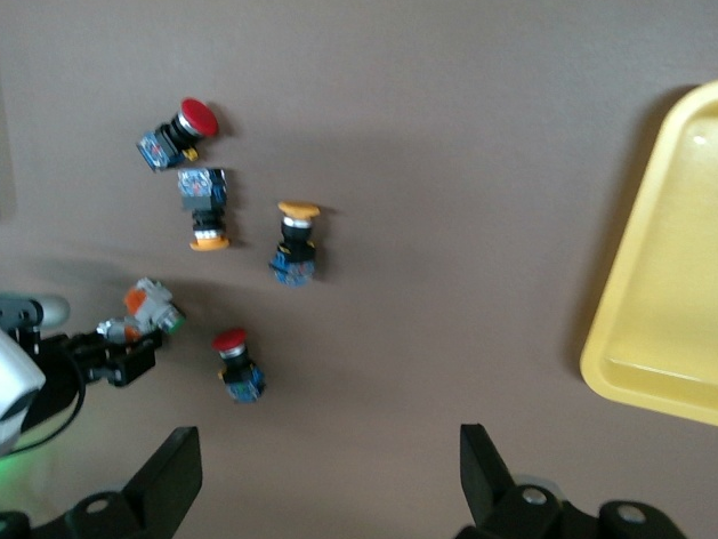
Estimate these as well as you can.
Prompt: How far is the surface at [394, 171] from the surface at [451, 242], in cm? A rough figure will do.
Response: 8 centimeters

Prompt: How far is the surface at [19, 431] from the surface at [532, 133], in cm? A rough figure will do.
Response: 50 centimeters

Prompt: How far is the surface at [531, 495] from the surface at [194, 332], in cm? A rough figure will do.
Response: 48 centimeters

Prompt: Which is farther away in this picture, the surface at [531, 495] or the surface at [19, 431]?
Response: The surface at [19, 431]

Prompt: Compute the depth of the surface at [370, 330] in camera coordinates. Measure in cm. A rough figure will do.
Response: 46 centimeters

